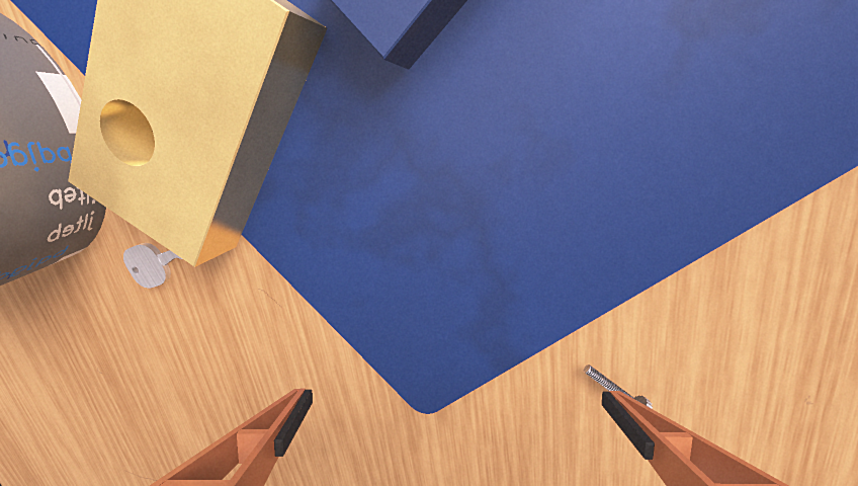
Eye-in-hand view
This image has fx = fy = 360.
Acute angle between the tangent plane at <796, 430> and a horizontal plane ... 0°
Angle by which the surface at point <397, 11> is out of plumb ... 90°
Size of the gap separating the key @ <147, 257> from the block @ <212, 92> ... 11 mm
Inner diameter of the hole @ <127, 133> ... 23 mm
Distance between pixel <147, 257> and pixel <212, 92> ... 108 mm
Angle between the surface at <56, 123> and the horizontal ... 85°
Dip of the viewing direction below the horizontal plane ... 67°
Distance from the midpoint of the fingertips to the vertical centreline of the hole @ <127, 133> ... 147 mm
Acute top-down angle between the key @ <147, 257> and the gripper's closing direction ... 21°
